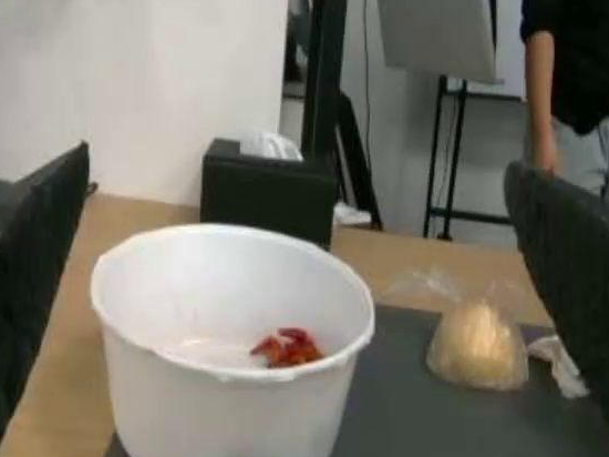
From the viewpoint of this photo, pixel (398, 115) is 2924mm away.
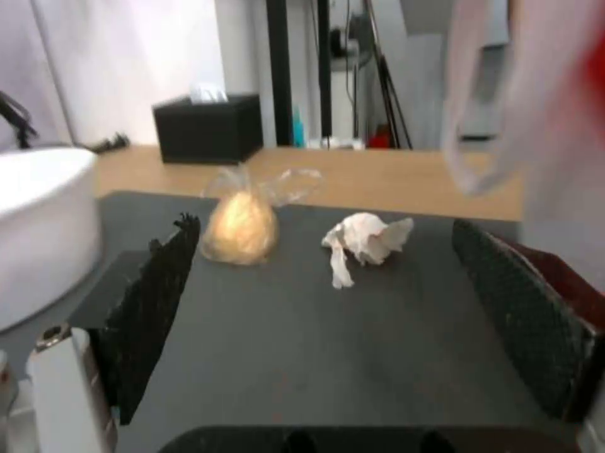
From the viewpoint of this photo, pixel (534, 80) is 102mm away.
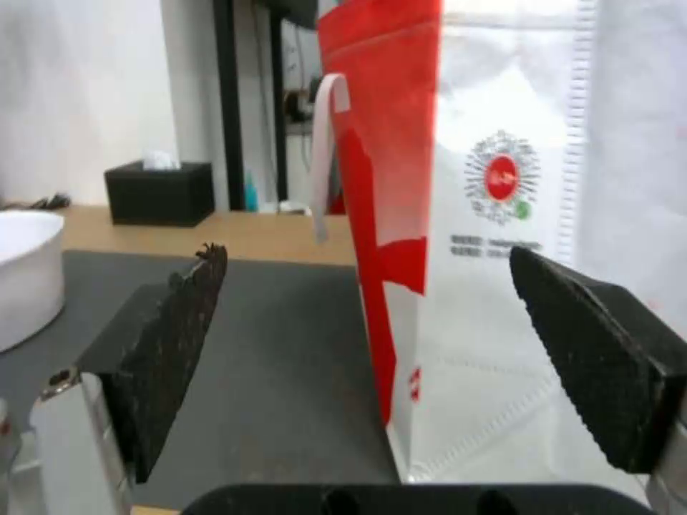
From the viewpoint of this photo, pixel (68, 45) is 838mm away.
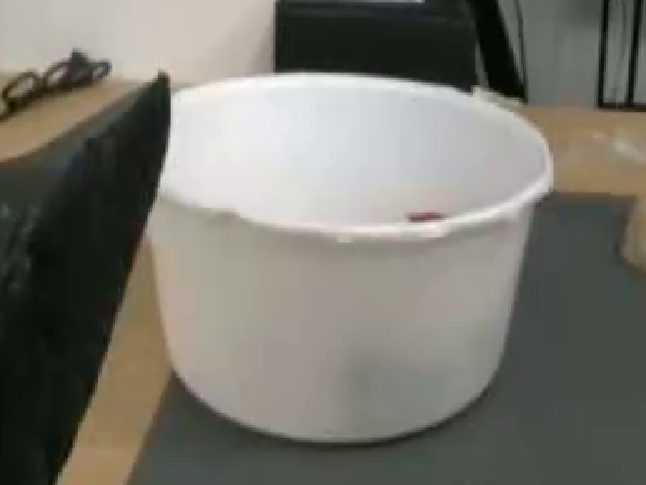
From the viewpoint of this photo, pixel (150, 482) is 400mm away.
